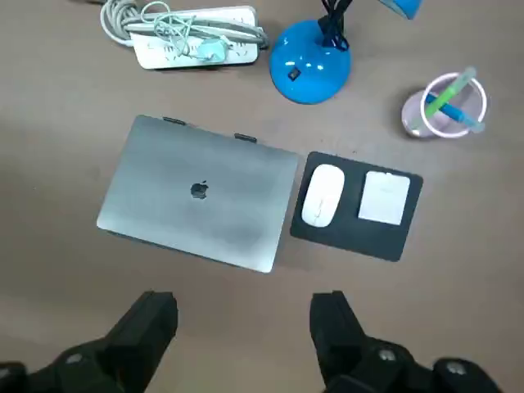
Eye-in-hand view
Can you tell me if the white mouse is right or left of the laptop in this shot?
Right.
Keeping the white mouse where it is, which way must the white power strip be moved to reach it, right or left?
Right.
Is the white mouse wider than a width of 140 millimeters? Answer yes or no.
No.
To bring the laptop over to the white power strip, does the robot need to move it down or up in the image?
Up.
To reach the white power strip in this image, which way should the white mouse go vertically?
Up.
